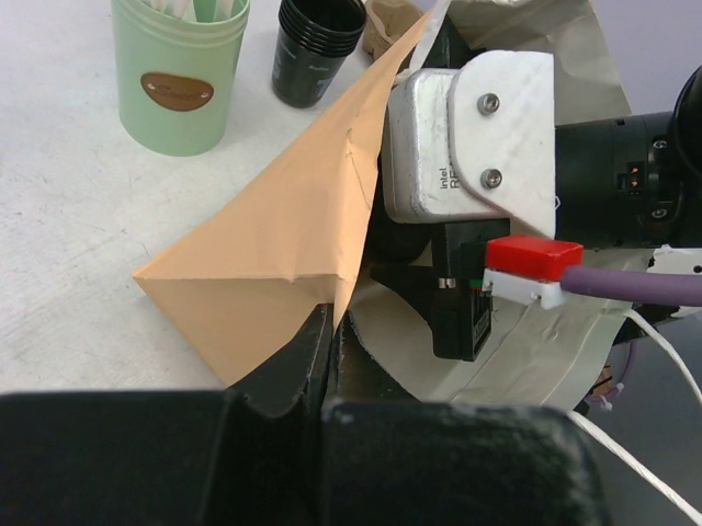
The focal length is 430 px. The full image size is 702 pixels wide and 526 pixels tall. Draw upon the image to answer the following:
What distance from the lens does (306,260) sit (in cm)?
14.2

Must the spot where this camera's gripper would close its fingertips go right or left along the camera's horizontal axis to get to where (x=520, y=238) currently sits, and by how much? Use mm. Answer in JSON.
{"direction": "right", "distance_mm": 53}

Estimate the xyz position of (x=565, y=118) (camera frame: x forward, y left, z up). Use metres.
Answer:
(0.206, -0.105, 0.072)

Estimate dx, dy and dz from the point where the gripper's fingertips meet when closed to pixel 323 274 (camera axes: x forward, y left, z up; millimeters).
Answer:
(-14, 3, 15)

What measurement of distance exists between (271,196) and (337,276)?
0.06 metres

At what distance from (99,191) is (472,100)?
14.97 inches

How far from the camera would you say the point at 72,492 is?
2.9 centimetres

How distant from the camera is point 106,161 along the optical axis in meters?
0.41

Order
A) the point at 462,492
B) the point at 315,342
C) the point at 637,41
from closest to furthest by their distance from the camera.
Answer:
1. the point at 462,492
2. the point at 315,342
3. the point at 637,41

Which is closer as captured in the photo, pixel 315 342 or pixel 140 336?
pixel 315 342

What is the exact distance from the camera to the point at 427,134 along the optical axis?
0.391 ft

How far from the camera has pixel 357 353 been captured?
0.330 feet

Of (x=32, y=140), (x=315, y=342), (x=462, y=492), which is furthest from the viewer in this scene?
(x=32, y=140)

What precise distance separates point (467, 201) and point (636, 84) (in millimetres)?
639

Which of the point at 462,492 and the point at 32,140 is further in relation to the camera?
the point at 32,140

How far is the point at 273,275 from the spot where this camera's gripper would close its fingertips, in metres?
0.03

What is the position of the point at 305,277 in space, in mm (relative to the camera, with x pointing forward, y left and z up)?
(142, 14, -3)

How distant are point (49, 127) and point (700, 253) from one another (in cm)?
59.9

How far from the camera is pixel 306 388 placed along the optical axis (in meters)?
0.08

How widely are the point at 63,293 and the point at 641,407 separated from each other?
0.66 metres

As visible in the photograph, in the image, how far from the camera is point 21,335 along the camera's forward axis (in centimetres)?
32.3

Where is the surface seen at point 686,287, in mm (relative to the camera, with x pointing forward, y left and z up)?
(98, -78, -5)

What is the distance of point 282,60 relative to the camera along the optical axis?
0.47 m

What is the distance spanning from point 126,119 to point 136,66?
79 millimetres

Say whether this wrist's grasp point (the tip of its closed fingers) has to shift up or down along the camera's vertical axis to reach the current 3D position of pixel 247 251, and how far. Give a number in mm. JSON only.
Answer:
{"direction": "up", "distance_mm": 24}

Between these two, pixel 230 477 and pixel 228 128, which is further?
pixel 228 128

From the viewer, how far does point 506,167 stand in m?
0.12
